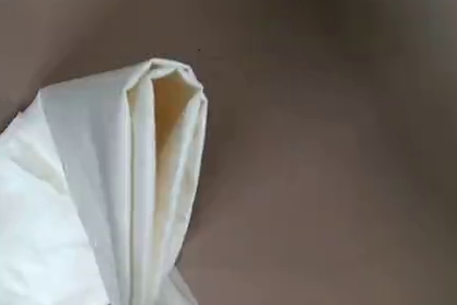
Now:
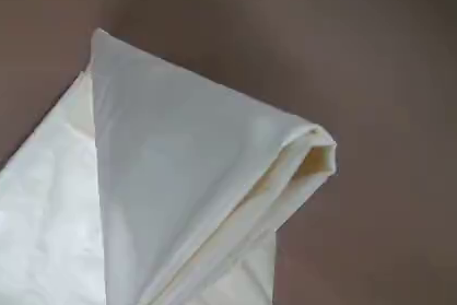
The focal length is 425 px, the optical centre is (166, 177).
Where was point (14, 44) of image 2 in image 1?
out of view
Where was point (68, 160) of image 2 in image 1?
[22, 172]
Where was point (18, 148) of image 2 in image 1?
out of view
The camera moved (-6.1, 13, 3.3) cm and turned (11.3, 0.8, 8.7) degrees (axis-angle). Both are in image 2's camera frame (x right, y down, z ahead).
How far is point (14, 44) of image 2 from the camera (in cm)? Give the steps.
Same point in image 1: out of view, so can't triangulate
Depth ≈ 41.2 cm
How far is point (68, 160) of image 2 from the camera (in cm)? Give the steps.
Same point in image 1: (22, 172)
Lens distortion: small
With the camera's turn undone = (22, 172) rotated by (-11.3, -0.8, -8.7) degrees = (19, 280)
Disparity in y = 280 − 160 = 120 px
Pixels from centre = 280 − 177 = 103 px
Depth = (focal length × move down − pixels from centre × move ahead) / disparity = (425 × 13 − 103 × 3.3) / 120 = (5525 − 339.9) / 120 = 5185.1 / 120 = 43.2 cm
